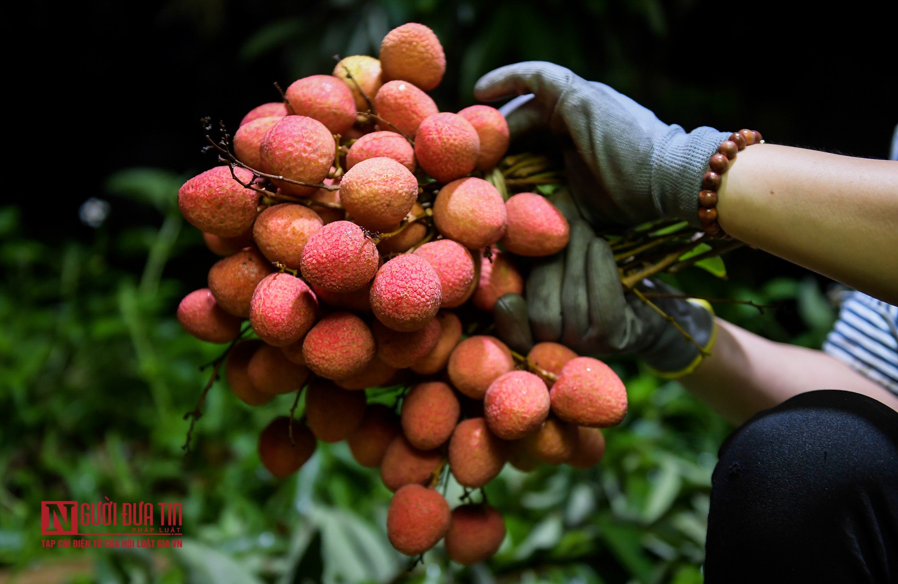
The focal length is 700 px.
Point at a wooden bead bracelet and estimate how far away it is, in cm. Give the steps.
Location: (718, 177)
Endpoints: (701, 229), (740, 129)
Span in the image = sqrt((740 - 701)**2 + (229 - 129)**2) = 107 px
True span ~ 4.8 cm
Depth = focal length * true span / span in the image = 700 * 4.8 / 107 = 31.4 cm
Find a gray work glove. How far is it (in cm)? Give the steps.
Location: (607, 144)
Endpoints: (490, 72), (697, 200)
Span in the image = sqrt((697 - 490)**2 + (200 - 72)**2) = 243 px
True span ~ 12.2 cm
Depth = focal length * true span / span in the image = 700 * 12.2 / 243 = 35.1 cm
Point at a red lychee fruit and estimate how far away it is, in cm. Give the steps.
Location: (219, 201)
Endpoints: (178, 194), (255, 208)
Span in the image = sqrt((255 - 178)**2 + (208 - 194)**2) = 78 px
True span ~ 3.5 cm
Depth = focal length * true span / span in the image = 700 * 3.5 / 78 = 31.4 cm
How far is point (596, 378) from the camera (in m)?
0.33
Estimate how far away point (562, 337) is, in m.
0.38
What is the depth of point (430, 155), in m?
0.33
